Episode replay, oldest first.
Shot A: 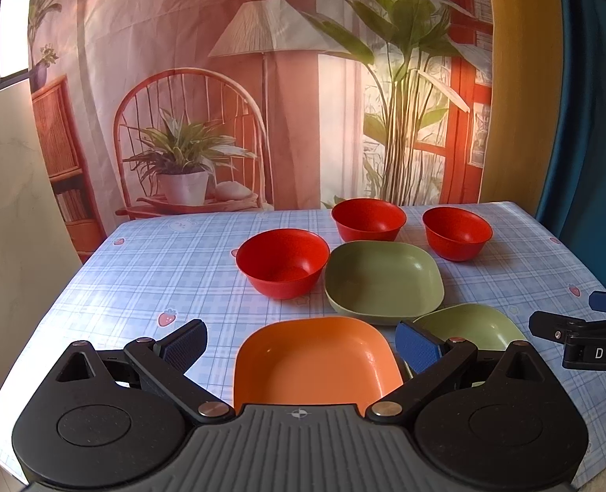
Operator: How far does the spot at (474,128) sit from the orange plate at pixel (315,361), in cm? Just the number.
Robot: 53.8
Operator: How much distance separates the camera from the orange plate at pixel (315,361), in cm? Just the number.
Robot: 26.6
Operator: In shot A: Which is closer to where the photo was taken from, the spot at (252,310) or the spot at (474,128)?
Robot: spot at (252,310)
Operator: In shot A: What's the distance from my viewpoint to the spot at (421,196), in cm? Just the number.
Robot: 60.8
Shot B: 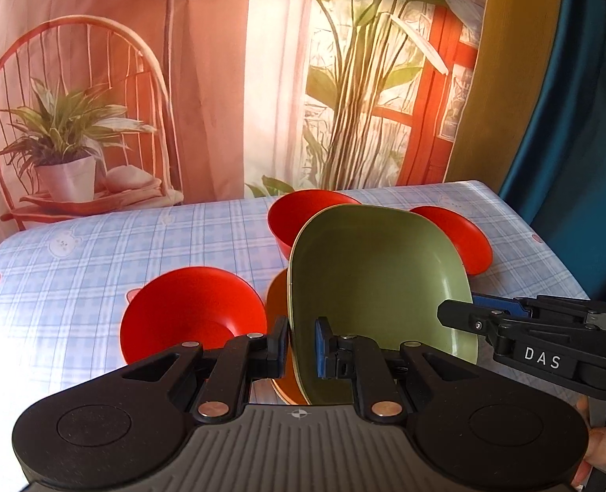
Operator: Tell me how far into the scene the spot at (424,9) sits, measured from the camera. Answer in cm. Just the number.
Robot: 28.9
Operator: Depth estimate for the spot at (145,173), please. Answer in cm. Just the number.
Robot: 40.8
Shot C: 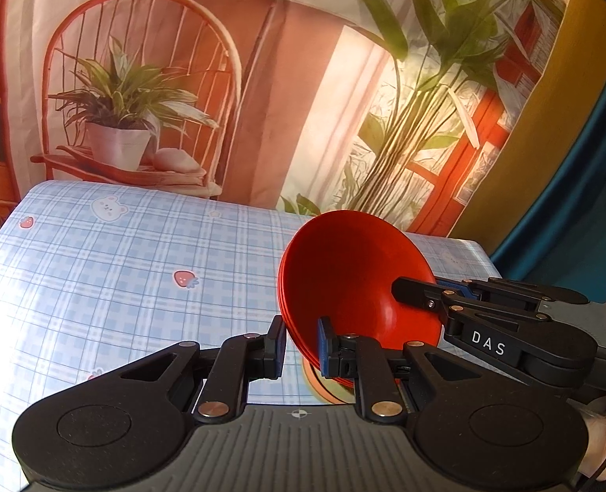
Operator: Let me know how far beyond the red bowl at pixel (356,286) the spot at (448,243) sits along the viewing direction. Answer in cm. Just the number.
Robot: 32.7
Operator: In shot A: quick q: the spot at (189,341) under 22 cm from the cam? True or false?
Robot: true
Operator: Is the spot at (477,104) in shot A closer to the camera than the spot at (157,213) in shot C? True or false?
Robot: false
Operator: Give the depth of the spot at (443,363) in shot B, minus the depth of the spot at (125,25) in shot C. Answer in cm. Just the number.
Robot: -19.6
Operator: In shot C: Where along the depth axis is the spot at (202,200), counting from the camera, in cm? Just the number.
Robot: 41.6
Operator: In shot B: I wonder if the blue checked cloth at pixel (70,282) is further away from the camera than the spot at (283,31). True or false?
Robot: false
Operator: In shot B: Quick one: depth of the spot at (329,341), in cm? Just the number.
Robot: 10.8
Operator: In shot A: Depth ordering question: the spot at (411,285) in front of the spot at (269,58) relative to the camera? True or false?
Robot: true
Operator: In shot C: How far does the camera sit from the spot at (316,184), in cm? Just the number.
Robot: 50.8
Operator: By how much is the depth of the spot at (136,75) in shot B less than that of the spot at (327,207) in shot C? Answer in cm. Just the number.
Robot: 24.9
